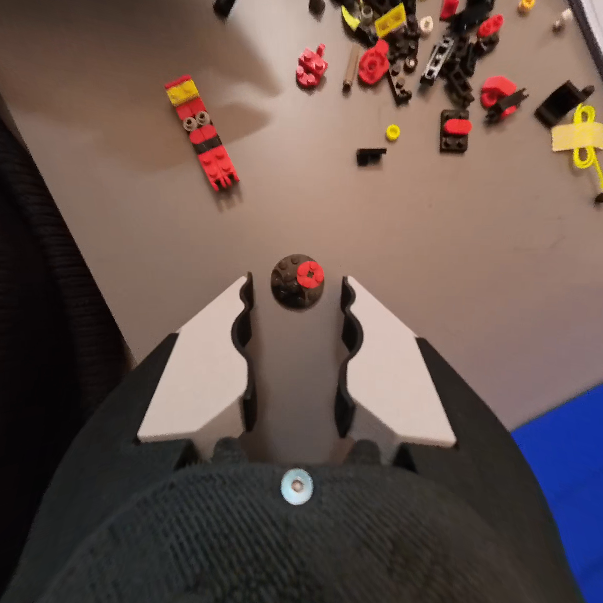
- Would you say pixel x=558, y=506 or pixel x=119, y=256 is farther from the camera? Tell me briefly.
- I think pixel x=119, y=256.
- Q: distance between pixel x=269, y=191 and pixel x=274, y=82? Tell me briefly.
- Roughly 6.6 centimetres in a straight line.
- Could you estimate how far pixel x=269, y=191 is from the camera? Tell me briefly.
- Approximately 16.3 centimetres.
- Pixel x=336, y=42 — depth? Tell me briefly.
- 16.4 centimetres, roughly.
- Say the depth of pixel x=384, y=147. Tell me briefly.
- It's 16.6 centimetres away.
